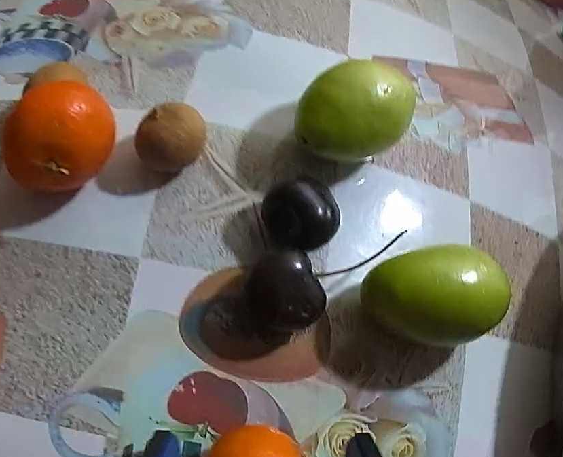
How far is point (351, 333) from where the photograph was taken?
0.15m

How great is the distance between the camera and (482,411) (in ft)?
0.50

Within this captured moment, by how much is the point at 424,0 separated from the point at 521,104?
0.09 metres

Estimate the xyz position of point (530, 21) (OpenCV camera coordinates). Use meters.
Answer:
(0.211, -0.194, 0.284)

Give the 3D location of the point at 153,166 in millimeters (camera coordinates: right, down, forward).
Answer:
(-45, -23, 143)

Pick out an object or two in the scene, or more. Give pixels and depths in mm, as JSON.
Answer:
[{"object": "brown fruit", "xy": [170, 136], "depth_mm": 137}]

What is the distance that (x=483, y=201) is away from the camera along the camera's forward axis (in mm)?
189

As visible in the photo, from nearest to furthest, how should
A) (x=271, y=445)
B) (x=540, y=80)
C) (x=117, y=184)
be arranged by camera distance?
1. (x=271, y=445)
2. (x=117, y=184)
3. (x=540, y=80)

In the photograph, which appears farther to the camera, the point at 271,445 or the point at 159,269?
the point at 159,269

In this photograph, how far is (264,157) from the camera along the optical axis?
0.17 meters

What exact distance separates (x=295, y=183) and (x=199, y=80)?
0.235 ft

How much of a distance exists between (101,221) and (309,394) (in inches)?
3.82

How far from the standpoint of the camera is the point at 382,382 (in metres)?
0.14

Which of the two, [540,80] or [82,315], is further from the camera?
[540,80]

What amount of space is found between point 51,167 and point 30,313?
0.167 ft

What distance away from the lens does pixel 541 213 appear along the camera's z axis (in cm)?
19.9

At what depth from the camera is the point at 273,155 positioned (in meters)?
0.17

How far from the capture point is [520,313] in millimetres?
173
